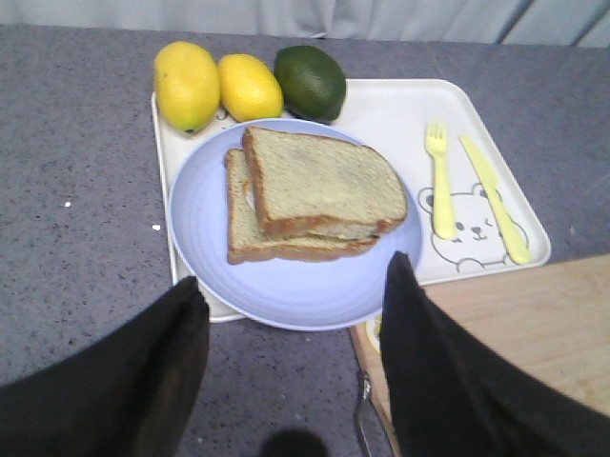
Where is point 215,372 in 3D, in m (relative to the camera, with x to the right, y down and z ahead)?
(-0.067, 0.124, 0.351)

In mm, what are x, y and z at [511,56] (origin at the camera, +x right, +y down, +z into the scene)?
(307, -225, 703)

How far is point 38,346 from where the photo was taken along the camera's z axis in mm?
333

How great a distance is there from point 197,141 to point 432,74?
0.341 meters

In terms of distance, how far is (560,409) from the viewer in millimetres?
68

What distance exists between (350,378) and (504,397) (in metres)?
0.320

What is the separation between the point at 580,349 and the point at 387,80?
354 mm

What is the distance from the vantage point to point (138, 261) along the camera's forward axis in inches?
15.17

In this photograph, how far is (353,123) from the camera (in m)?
0.533

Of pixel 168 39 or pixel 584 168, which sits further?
pixel 584 168

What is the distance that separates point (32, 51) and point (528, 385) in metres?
0.546

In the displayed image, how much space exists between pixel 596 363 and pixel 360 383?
0.221 m

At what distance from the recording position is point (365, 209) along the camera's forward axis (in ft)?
1.266

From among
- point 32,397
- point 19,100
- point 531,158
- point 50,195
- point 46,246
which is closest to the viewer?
point 32,397

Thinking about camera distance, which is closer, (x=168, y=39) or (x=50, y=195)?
(x=50, y=195)

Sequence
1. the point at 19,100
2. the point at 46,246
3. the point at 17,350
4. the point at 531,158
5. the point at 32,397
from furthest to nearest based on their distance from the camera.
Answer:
the point at 531,158, the point at 19,100, the point at 46,246, the point at 17,350, the point at 32,397

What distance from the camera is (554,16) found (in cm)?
69.3

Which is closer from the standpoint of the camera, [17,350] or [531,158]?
[17,350]

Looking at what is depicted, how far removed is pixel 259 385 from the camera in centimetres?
35.3

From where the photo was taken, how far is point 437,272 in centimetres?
44.8

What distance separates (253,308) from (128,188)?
164 millimetres

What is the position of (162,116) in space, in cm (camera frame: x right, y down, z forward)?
(-14.3, -9.1, 46.9)

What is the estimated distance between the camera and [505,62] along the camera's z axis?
69.1 centimetres
